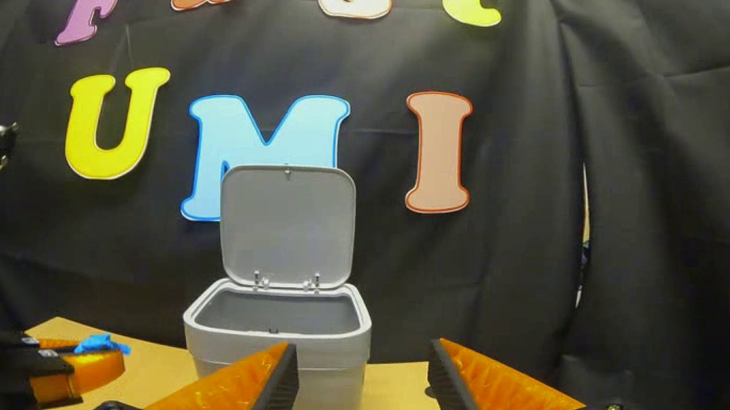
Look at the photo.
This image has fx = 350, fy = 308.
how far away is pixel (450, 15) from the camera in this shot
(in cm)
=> 72.9
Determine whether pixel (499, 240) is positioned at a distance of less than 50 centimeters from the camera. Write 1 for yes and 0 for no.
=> 0
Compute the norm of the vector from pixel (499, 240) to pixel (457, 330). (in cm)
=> 27.5
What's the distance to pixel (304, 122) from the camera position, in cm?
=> 67.4
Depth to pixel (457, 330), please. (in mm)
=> 774
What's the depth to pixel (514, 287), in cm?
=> 75.8
